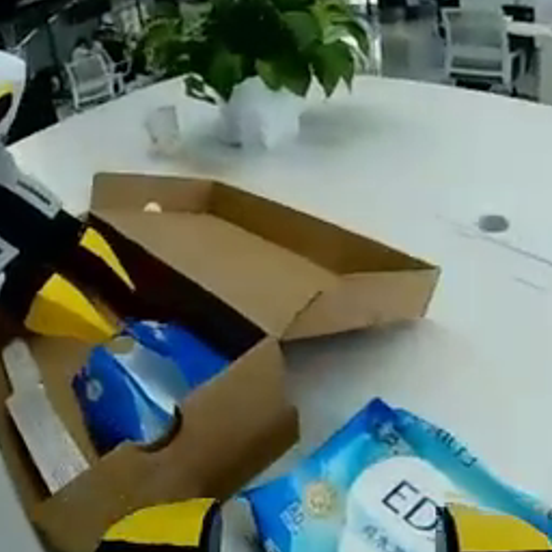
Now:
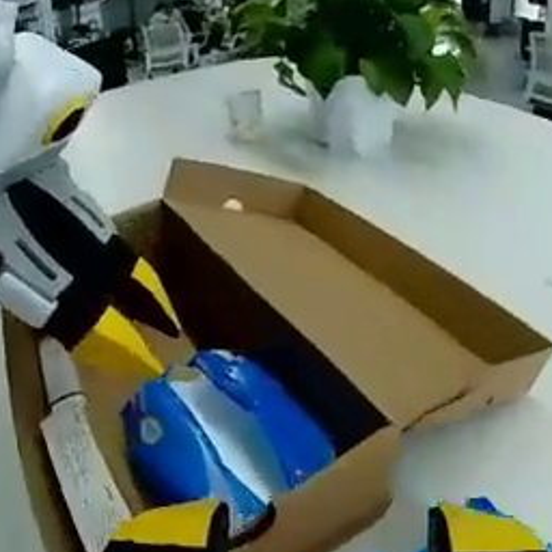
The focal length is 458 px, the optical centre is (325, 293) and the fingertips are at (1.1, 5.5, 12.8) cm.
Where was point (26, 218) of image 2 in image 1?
out of view
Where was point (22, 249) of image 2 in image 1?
out of view
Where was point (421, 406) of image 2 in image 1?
[290, 316]
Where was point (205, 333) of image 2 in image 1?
[135, 309]
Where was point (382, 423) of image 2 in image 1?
[262, 337]
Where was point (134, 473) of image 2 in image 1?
[89, 430]
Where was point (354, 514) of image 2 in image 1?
[264, 427]
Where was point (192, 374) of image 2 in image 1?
[126, 341]
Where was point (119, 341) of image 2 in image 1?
[64, 304]
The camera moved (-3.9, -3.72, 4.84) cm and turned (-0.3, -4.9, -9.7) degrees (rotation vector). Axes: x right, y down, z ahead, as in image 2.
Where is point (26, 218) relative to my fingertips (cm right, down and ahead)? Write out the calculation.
Match in image 1: out of view, so can't triangulate
Depth ≈ 18.6 cm
Right of the camera ≈ -14.5 cm
Down from the camera ≈ -3.6 cm
Offset = (right, down, depth) - fingertips = (-14.5, -3.6, 18.6) - (1.1, 5.5, 12.8) = (-15.6, -9.1, 5.8) cm
Would closing now pinch that exact spot? no
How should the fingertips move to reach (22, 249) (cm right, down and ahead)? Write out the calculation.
Match in image 1: out of view, so can't triangulate
Depth ≈ 17.7 cm
Right of the camera ≈ -14.0 cm
Down from the camera ≈ -2.1 cm
Offset = (right, down, depth) - fingertips = (-14.0, -2.1, 17.7) - (1.1, 5.5, 12.8) = (-15.1, -7.6, 4.9) cm
Would closing now pinch that exact spot? no
